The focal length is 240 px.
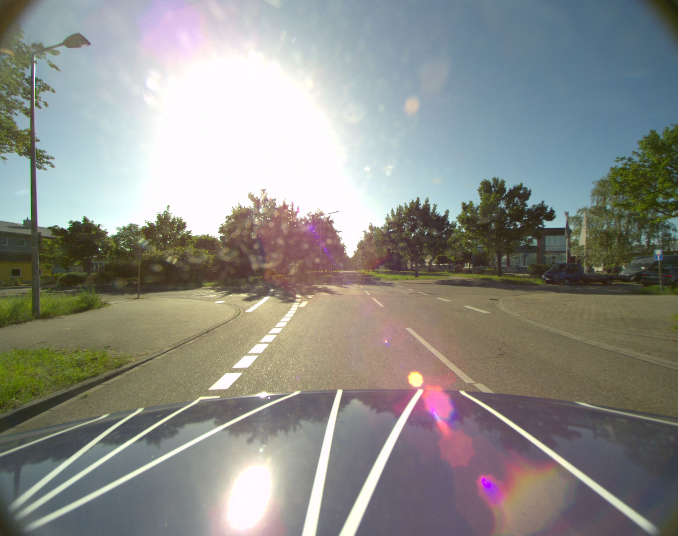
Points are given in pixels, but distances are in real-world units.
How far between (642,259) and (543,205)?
33.2ft

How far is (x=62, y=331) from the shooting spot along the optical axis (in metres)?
6.47

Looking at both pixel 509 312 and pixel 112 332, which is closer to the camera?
pixel 112 332

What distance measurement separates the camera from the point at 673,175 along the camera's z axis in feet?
46.7

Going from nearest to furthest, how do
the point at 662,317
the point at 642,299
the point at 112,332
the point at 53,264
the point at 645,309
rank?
1. the point at 112,332
2. the point at 662,317
3. the point at 645,309
4. the point at 642,299
5. the point at 53,264

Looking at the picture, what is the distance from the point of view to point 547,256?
47.2 m

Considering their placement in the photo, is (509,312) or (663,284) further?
(663,284)

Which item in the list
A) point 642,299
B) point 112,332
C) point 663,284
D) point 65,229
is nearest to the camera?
point 112,332

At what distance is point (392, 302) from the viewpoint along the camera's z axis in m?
11.9

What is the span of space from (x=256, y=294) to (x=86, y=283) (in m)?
19.4

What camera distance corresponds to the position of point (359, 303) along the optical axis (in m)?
11.6

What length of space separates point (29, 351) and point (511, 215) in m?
33.4

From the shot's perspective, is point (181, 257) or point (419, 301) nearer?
point (419, 301)

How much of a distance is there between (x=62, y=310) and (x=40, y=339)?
12.1ft

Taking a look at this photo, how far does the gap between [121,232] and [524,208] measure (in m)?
60.3

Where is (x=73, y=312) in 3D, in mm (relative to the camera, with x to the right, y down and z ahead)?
(-8929, 1399, 7967)

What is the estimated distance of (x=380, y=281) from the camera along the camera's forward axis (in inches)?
1197

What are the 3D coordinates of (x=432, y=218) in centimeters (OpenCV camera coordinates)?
(1076, -604, 2774)

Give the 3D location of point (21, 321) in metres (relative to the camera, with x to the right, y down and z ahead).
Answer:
(-9.39, 1.49, 7.01)

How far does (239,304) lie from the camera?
1214 cm

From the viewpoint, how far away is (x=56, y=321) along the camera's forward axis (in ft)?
25.2

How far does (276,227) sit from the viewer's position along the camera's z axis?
36.4 m

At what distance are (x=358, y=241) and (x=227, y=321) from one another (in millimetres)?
60037
